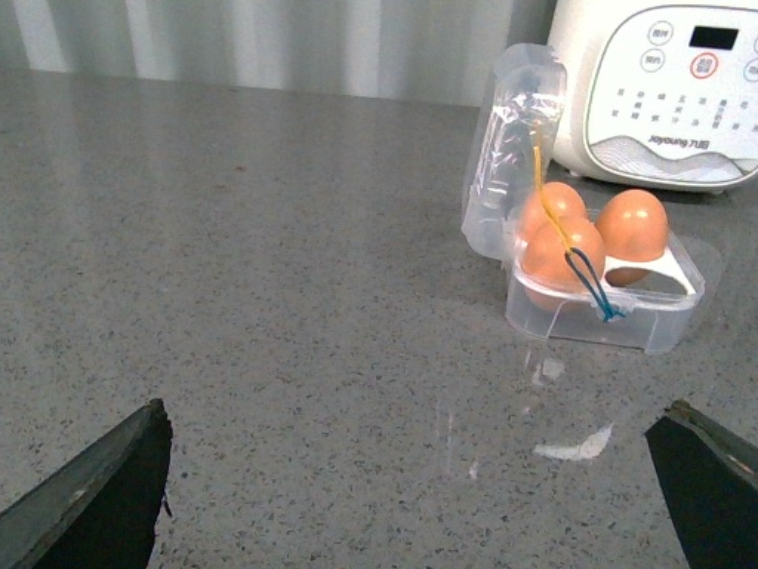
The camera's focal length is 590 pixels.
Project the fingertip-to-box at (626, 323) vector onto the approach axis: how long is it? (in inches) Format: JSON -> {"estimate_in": 7.5}
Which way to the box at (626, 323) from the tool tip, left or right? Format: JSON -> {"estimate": "right"}
